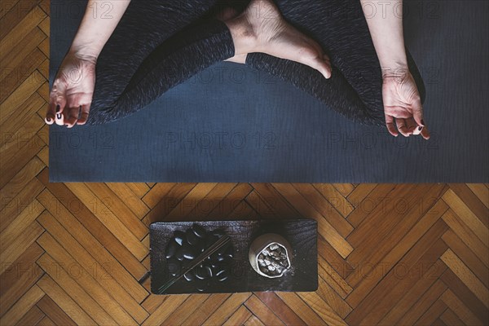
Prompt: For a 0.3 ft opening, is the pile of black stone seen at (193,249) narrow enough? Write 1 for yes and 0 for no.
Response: 0

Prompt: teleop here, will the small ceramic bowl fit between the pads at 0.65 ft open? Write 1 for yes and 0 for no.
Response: 1

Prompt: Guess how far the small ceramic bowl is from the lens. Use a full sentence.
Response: The depth of the small ceramic bowl is 4 ft.

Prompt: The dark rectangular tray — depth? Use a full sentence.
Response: From where the picture was taken, the dark rectangular tray is about 4 ft away.

